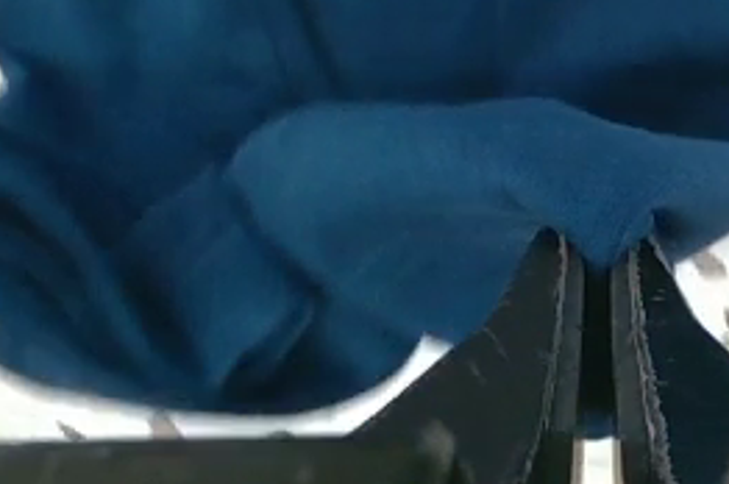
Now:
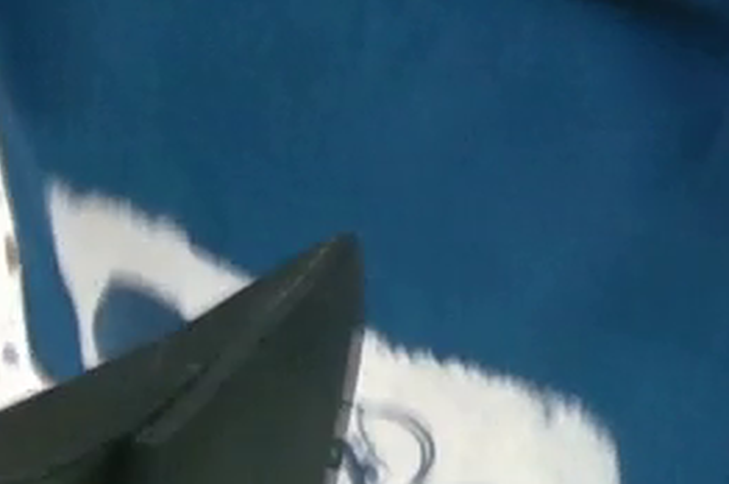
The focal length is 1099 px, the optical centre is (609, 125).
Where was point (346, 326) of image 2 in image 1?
on the gripper
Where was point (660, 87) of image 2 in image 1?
out of view
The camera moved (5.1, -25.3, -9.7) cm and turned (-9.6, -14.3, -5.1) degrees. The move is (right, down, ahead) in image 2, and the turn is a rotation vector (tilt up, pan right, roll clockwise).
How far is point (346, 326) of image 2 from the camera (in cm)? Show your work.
Same point in image 1: it moves with the camera, so can't triangulate
Depth by eye ≈ 13.6 cm
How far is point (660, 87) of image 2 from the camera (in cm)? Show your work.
Same point in image 1: out of view, so can't triangulate
Depth by eye ≈ 20.4 cm
